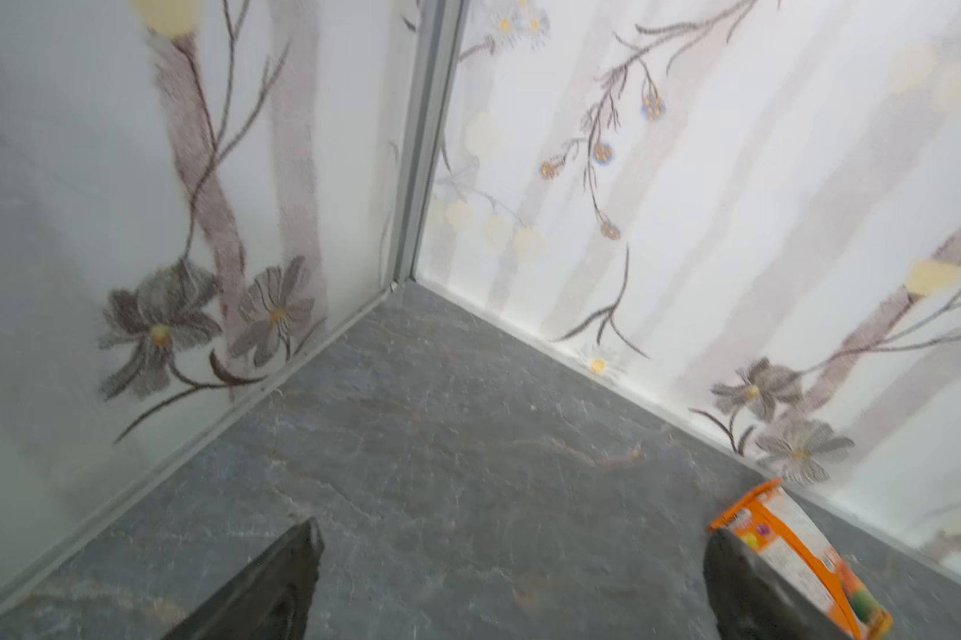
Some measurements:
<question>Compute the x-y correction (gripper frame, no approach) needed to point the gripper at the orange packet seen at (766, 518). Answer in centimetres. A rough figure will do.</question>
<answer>right: 28 cm; down: 28 cm</answer>
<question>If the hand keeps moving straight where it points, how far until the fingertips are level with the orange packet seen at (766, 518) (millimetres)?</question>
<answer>220 mm</answer>
